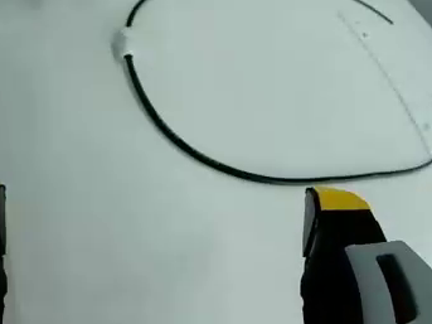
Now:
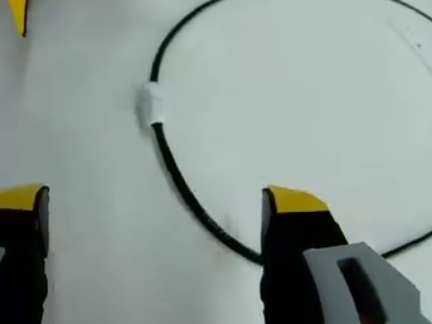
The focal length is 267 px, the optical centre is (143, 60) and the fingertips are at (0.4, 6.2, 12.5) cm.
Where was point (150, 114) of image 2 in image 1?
[123, 49]
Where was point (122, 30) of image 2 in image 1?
out of view
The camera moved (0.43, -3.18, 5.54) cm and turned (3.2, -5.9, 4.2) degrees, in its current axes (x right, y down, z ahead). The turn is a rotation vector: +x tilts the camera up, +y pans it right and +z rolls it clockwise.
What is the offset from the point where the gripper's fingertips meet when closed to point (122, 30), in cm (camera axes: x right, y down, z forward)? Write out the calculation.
Match in image 1: out of view, so can't triangulate
Estimated depth ≈ 27.4 cm
Right of the camera = (x - centre x) · depth / focal length = (122 - 143) · 27.4 / 267 = -2.2 cm
Down from the camera = (y - centre y) · depth / focal length = (30 - 60) · 27.4 / 267 = -3.1 cm
Offset = (right, down, depth) - fingertips = (-2.2, -3.1, 27.4) - (0.4, 6.2, 12.5) = (-2.6, -9.3, 14.9) cm
Is that point where the fingertips would close? no
